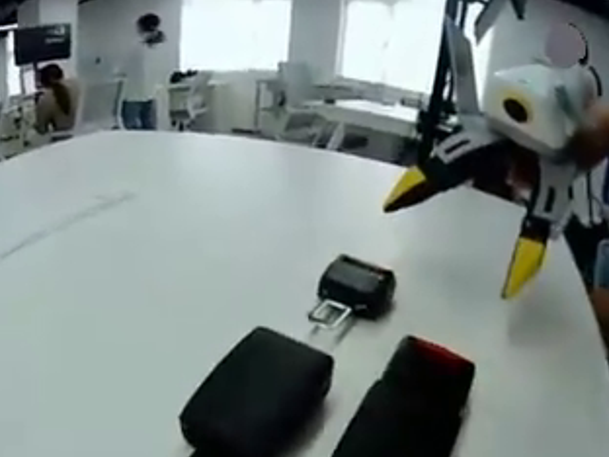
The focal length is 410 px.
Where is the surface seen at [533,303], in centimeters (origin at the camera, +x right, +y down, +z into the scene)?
(23.1, 5.9, 36.6)

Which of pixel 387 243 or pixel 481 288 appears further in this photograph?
pixel 387 243

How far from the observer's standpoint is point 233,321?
0.278 metres

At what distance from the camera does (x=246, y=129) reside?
14.620 feet

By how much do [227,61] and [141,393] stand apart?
5.029 m

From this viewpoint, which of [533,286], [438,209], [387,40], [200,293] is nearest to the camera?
[200,293]

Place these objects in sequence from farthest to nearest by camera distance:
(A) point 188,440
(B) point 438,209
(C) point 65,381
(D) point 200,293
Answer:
(B) point 438,209, (D) point 200,293, (C) point 65,381, (A) point 188,440

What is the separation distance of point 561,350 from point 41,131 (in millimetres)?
2776

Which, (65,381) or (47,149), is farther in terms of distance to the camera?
(47,149)

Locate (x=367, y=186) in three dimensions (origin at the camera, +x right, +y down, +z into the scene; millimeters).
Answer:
(96, -67, 629)

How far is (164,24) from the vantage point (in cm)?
462.7

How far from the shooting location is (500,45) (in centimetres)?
341.5

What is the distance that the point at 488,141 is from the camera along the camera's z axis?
1.100 ft

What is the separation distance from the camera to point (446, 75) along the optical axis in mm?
1017

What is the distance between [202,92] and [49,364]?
14.454 feet

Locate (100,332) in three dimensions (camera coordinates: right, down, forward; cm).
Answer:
(-13.9, 6.5, 25.1)

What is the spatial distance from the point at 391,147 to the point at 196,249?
2380mm

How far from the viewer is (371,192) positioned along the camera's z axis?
602 millimetres

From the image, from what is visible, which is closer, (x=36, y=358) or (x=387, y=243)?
(x=36, y=358)

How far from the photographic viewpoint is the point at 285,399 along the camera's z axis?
0.593 feet

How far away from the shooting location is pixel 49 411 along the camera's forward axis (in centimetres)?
18.2

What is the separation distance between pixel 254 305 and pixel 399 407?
0.487 feet

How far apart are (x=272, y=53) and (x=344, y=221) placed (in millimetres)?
4498
